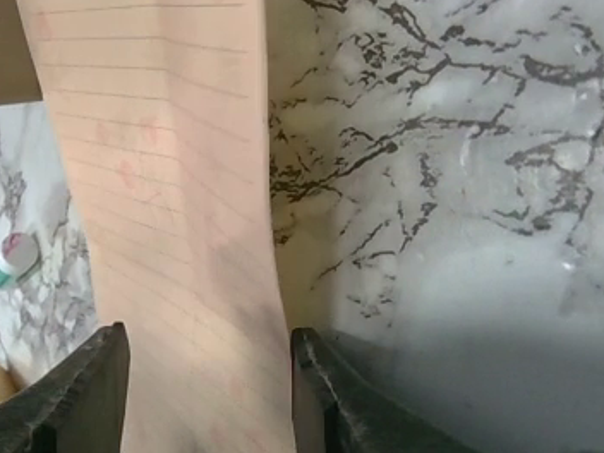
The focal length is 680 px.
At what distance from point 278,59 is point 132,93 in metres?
0.061

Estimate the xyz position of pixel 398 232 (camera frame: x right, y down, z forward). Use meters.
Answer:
(0.017, 0.001, 0.123)

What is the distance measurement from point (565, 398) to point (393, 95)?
2.21 inches

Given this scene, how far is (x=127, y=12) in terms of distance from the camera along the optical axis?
17.2 centimetres

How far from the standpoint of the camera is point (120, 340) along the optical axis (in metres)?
0.135

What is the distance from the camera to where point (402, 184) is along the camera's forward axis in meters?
0.121

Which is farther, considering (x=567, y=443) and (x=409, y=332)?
(x=409, y=332)

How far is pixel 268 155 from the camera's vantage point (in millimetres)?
144

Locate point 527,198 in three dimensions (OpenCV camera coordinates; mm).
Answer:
(32, -4, 101)

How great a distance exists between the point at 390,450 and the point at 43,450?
0.044 m

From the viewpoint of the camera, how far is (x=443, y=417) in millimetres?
120

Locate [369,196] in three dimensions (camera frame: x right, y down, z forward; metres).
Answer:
(0.012, -0.006, 0.128)

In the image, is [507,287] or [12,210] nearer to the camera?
[507,287]

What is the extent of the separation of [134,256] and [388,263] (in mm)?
122

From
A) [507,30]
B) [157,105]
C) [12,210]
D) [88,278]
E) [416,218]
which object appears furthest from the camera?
[12,210]

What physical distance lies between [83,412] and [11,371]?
1.420 feet

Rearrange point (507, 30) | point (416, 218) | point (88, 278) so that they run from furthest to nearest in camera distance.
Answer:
point (88, 278)
point (416, 218)
point (507, 30)

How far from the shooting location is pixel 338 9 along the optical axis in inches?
5.03

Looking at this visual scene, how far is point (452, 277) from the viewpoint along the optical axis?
0.114 metres

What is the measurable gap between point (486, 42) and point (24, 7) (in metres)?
0.165

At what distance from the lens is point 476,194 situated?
108 millimetres

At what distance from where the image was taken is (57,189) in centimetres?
30.0

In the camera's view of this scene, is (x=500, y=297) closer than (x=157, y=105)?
Yes
